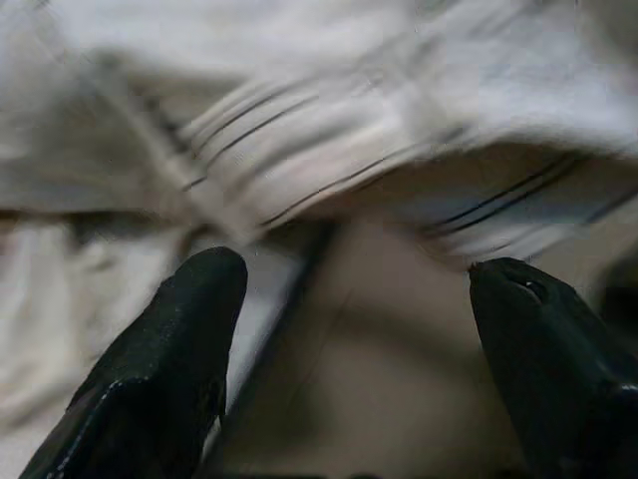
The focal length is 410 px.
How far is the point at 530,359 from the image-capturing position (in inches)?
2.83

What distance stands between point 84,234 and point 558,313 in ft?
0.675

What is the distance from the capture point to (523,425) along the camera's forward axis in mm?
72

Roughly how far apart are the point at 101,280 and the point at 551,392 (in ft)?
0.614

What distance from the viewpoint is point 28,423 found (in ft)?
0.516

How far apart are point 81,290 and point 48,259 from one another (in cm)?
2.3

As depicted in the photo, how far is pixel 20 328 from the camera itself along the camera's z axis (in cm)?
17.2

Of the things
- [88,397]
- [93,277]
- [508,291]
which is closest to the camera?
[88,397]

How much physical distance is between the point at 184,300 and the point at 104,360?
16mm

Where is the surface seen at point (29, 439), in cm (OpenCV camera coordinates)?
(-11.2, 7.8, 15.6)

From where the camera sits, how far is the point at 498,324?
0.084 meters

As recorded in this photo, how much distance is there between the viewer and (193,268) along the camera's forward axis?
0.284 feet

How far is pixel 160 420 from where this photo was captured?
0.199 ft

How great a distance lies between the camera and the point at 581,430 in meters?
0.060

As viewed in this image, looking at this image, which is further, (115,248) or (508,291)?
(115,248)

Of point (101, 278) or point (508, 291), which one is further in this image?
point (101, 278)

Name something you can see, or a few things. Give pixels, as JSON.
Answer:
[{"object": "white fabric", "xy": [329, 130]}]

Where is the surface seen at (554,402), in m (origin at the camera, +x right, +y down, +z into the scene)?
(0.038, 0.027, 0.065)
